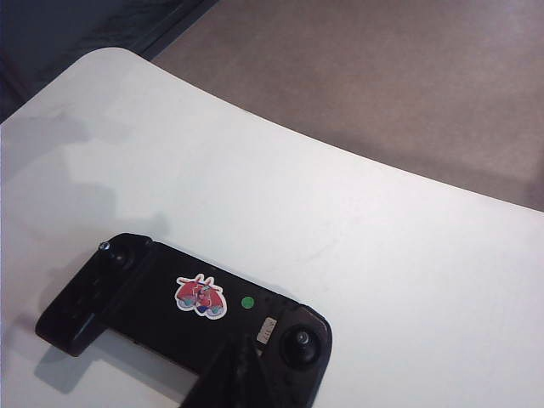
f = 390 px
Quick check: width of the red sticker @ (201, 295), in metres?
0.030 metres, roughly.

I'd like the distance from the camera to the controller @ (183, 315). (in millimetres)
305 millimetres.

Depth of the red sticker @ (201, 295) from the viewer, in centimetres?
31.4 centimetres, roughly.

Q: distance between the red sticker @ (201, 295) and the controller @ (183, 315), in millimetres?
approx 21 millimetres

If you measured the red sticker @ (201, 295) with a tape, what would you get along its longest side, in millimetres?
43 millimetres, roughly.

